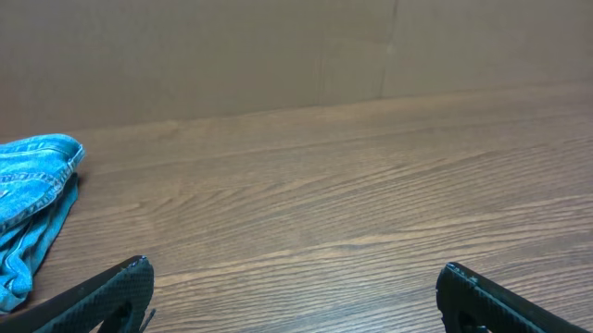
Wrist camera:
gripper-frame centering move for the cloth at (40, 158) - left 31.0 centimeters, then down 7.7 centimeters
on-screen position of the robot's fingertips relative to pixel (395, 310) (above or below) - above
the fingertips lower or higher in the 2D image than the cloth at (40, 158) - lower
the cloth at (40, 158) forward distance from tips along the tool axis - 25.6 centimeters
